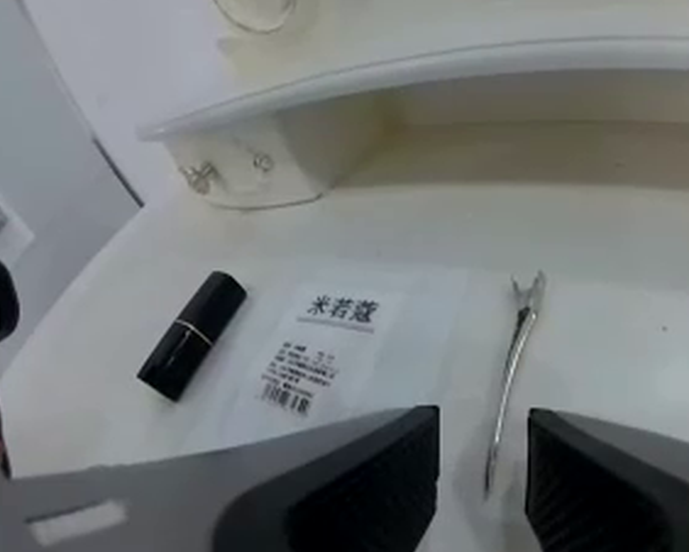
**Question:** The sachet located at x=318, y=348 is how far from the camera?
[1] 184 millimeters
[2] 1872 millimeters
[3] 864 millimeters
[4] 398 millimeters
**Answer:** 1

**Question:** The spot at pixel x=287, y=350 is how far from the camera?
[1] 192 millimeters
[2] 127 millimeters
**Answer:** 1

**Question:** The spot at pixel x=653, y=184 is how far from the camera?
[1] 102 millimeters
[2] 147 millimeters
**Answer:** 2

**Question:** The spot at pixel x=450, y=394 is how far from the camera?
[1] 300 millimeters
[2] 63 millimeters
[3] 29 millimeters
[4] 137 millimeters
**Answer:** 4

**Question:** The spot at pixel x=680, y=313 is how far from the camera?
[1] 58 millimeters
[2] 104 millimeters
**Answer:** 2

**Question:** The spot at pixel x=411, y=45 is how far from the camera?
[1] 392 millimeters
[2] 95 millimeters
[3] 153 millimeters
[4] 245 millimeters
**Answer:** 3

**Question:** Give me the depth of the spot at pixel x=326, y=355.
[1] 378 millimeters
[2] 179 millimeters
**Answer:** 2

